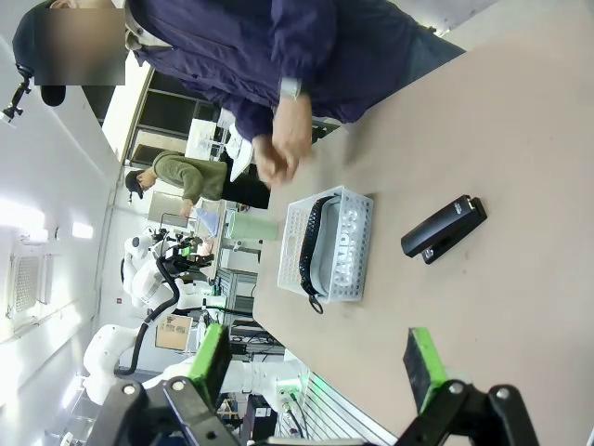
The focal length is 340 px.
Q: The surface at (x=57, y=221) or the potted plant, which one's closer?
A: Can't see any potted plant.
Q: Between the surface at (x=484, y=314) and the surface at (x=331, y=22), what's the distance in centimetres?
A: 50.1 cm.
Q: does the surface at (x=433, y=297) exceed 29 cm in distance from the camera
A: Yep.
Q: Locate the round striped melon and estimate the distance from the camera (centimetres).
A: Not in this picture.
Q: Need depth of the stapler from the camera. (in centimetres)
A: 38.8 cm.
